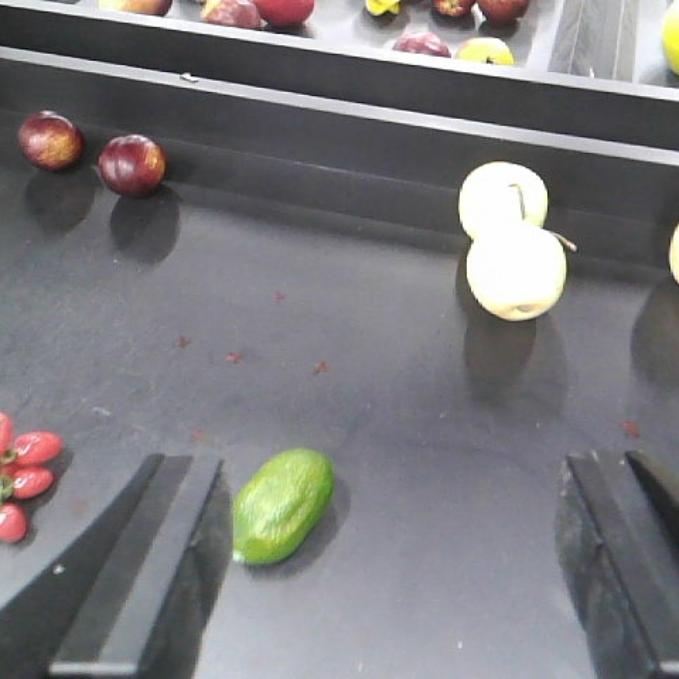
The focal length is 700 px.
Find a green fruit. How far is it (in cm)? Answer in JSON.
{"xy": [279, 505], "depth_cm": 44.3}
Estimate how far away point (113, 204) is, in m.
0.728
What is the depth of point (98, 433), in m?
0.532
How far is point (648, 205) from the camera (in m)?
0.704
